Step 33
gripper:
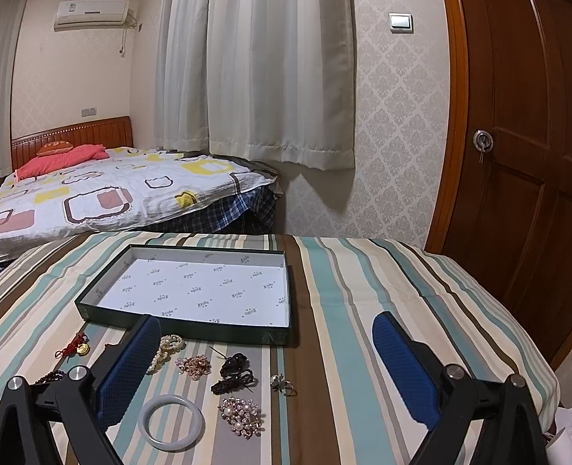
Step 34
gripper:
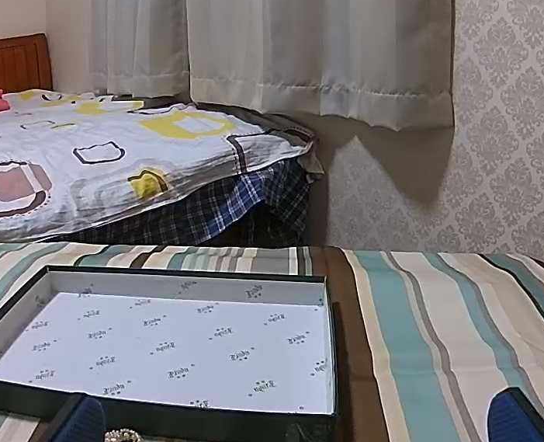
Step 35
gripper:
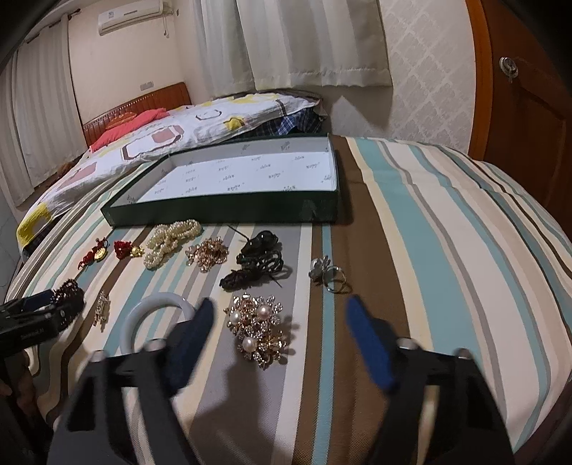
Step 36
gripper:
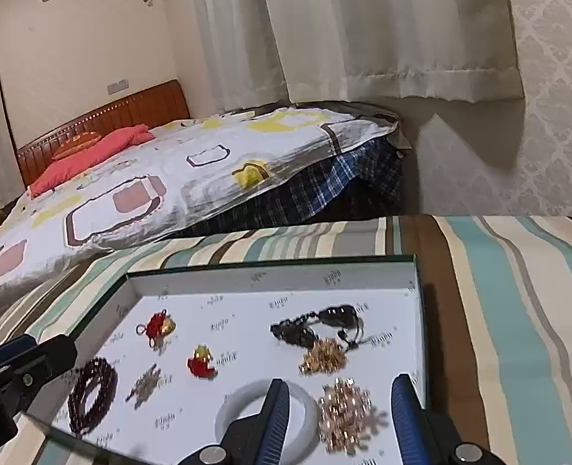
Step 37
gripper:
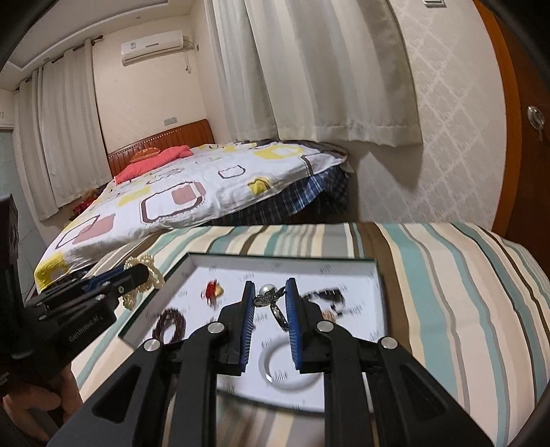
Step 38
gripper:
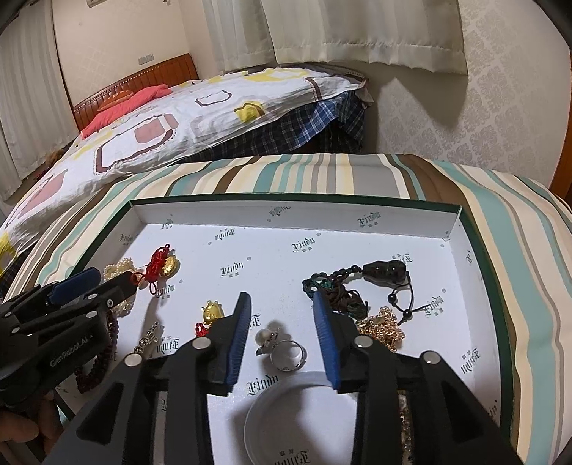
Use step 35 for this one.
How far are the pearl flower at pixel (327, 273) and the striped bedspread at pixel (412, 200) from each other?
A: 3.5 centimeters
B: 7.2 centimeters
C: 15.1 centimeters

C: 15.1 centimeters

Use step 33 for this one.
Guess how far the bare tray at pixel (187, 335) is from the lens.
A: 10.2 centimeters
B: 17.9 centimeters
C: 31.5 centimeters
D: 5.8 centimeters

C: 31.5 centimeters

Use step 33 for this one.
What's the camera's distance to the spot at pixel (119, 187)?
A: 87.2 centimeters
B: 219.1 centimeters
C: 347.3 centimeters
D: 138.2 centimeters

A: 87.2 centimeters

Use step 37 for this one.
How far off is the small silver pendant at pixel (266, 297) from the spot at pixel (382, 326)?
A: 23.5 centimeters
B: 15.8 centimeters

B: 15.8 centimeters

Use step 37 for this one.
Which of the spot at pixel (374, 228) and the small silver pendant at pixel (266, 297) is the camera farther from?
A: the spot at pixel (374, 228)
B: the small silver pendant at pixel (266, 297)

A: the spot at pixel (374, 228)

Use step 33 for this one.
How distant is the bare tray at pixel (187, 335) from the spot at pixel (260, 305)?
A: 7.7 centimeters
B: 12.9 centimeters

B: 12.9 centimeters

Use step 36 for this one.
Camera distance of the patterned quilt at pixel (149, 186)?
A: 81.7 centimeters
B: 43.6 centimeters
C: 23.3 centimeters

A: 81.7 centimeters

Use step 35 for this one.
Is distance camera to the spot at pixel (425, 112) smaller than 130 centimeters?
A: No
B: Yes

B: Yes

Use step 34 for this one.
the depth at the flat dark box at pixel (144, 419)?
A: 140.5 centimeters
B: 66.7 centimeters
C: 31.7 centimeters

C: 31.7 centimeters

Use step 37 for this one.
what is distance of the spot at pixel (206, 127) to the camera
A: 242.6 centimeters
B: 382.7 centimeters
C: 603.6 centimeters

A: 242.6 centimeters

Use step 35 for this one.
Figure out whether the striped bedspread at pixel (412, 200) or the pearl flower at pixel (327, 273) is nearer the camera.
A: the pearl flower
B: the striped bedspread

A: the pearl flower

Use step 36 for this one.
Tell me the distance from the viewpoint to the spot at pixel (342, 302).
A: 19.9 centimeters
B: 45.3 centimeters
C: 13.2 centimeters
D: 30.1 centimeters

D: 30.1 centimeters

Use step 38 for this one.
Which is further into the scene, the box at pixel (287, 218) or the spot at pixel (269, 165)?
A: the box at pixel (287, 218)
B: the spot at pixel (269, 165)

B: the spot at pixel (269, 165)

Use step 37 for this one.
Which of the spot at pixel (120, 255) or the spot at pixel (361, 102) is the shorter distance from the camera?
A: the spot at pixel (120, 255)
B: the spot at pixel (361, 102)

A: the spot at pixel (120, 255)

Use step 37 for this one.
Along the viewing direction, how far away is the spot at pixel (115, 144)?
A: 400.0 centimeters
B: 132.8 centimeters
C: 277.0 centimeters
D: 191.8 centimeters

D: 191.8 centimeters

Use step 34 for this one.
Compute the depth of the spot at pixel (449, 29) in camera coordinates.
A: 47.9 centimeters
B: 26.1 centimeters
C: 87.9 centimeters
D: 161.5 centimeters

C: 87.9 centimeters

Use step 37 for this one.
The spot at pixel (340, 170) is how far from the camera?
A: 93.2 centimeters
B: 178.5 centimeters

A: 93.2 centimeters

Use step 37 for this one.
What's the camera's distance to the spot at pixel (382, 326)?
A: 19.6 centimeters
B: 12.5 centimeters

A: 19.6 centimeters

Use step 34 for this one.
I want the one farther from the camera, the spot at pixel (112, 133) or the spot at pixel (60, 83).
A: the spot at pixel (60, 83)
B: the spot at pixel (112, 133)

A: the spot at pixel (60, 83)

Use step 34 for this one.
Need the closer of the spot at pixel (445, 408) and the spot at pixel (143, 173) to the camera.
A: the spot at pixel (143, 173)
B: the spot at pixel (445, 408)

B: the spot at pixel (445, 408)

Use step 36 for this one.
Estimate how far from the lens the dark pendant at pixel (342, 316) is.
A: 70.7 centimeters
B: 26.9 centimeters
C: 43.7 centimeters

B: 26.9 centimeters

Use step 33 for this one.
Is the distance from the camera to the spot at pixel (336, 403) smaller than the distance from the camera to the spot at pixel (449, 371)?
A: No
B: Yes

A: No

